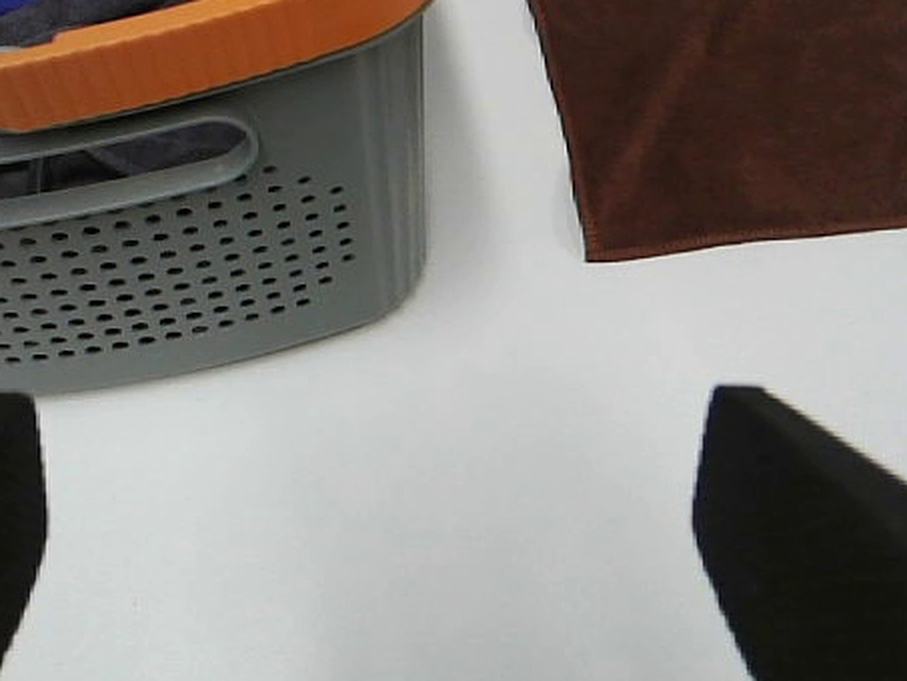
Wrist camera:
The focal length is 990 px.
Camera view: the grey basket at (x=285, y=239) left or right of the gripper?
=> That's left.
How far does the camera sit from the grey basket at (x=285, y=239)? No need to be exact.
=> That's 35 centimeters.
